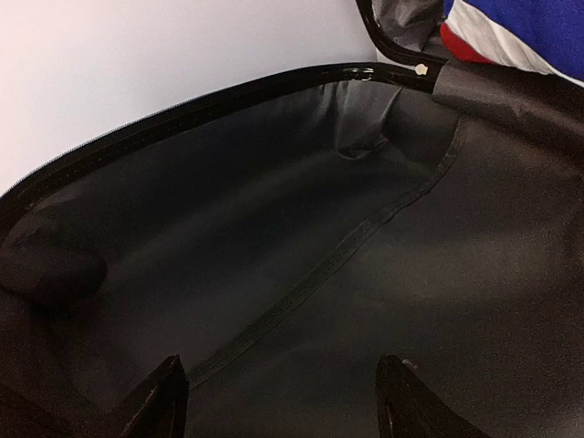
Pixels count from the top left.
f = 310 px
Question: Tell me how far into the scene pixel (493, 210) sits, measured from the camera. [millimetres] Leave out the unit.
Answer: 205

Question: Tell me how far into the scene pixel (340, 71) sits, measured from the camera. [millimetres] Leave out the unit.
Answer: 341

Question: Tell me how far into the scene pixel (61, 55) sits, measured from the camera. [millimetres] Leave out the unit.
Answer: 315

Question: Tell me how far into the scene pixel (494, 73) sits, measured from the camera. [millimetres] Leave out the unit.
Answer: 203

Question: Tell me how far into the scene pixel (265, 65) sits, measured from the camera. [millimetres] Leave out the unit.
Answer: 456

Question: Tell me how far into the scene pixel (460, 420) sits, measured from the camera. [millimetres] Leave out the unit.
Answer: 54

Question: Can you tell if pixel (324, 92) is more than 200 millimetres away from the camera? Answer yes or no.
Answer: Yes

